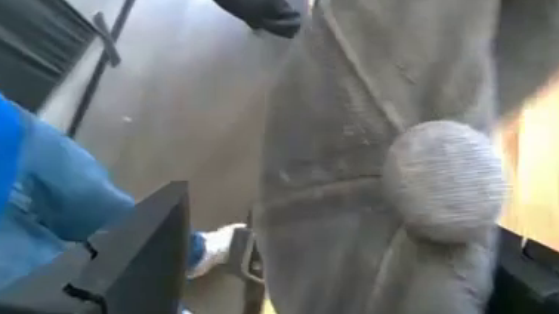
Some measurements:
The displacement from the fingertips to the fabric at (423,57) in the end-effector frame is 1.8 centimeters right, 3.7 centimeters up and 1.9 centimeters back.
